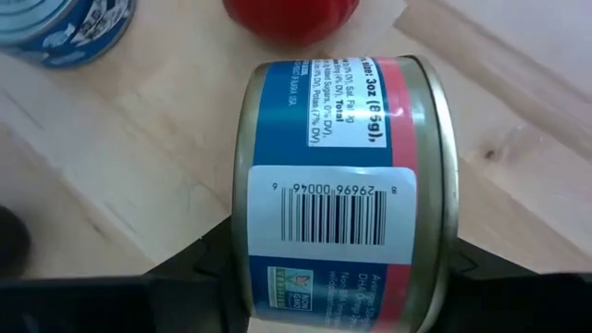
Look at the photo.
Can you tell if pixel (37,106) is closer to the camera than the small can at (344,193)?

No.

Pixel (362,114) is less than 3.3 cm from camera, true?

No.

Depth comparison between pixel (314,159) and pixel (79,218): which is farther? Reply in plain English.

Of pixel (314,159) and pixel (79,218), the one sitting further away is pixel (79,218).

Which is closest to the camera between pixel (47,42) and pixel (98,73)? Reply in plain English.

In this photo, of pixel (47,42) and pixel (98,73), the one closer to the camera is pixel (47,42).

